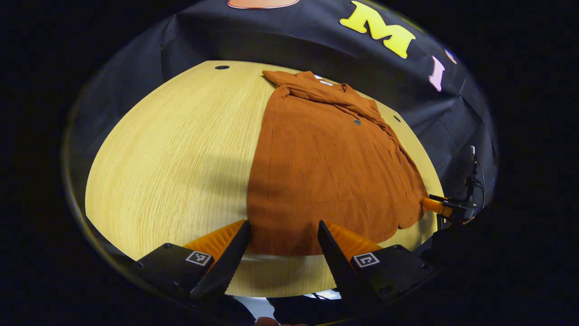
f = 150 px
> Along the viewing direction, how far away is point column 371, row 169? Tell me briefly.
That's 9.1 inches.
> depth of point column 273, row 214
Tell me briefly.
It's roughly 6.0 inches from the lens.
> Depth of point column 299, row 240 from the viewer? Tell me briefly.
I'd say 5.6 inches.
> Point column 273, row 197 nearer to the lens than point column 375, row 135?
Yes.
